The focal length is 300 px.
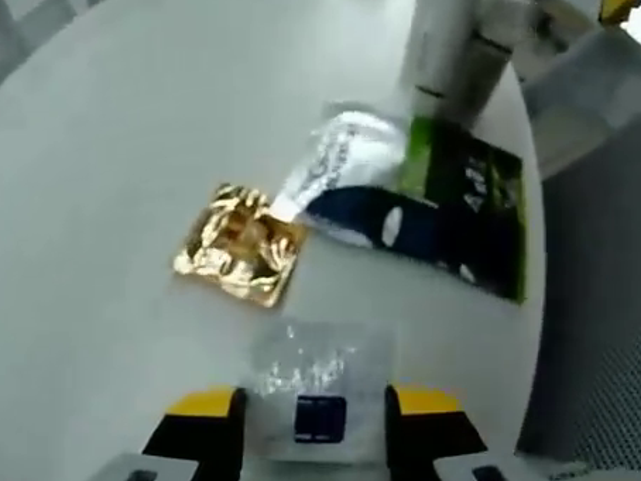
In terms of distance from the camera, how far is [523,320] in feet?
0.464

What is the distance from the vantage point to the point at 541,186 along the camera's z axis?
187 millimetres

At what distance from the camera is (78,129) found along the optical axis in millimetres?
210

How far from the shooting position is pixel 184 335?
0.135 m

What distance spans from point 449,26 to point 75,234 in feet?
0.900

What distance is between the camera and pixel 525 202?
0.178 metres

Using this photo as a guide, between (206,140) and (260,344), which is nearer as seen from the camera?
(260,344)

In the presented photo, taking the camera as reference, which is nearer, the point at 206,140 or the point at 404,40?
the point at 206,140

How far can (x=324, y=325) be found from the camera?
5.29 inches

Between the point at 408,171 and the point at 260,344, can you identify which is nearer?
the point at 260,344

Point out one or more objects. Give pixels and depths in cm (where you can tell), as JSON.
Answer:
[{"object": "white table", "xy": [106, 126], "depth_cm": 20.8}, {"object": "small clear sachet", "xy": [318, 387]}, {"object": "silvery sachet", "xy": [339, 161], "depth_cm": 18.2}, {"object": "crumpled gold foil packet", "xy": [240, 246], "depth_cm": 15.6}]

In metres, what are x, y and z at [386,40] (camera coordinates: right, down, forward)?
(0.074, -0.219, 0.269)

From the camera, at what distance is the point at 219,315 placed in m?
0.140

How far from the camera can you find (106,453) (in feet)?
0.328

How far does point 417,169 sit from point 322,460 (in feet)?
0.560

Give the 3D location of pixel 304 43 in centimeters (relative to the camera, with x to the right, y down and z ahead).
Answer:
(-1.3, -20.3, 25.9)

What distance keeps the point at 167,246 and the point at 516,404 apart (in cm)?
21.8

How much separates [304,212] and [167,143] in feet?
0.398
